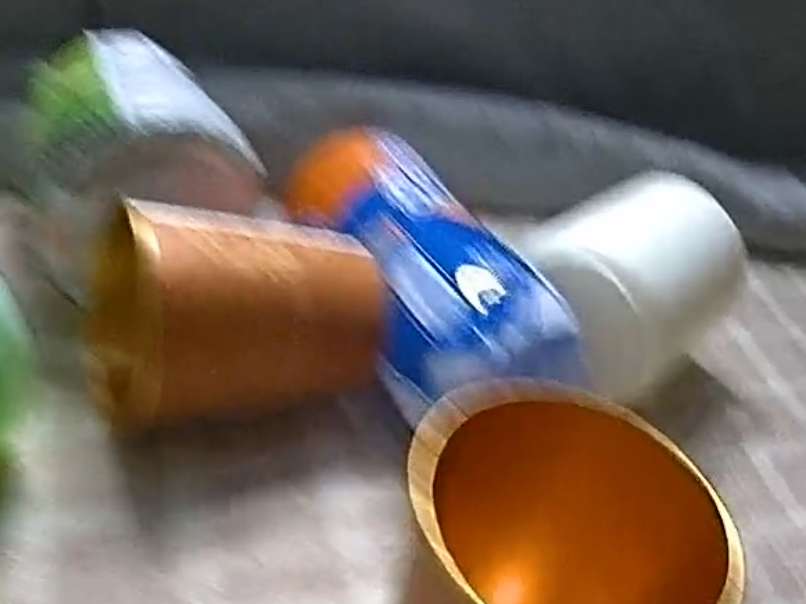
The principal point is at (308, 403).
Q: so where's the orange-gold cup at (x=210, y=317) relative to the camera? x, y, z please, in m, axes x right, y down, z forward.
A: (-0.025, -0.023, 0.244)
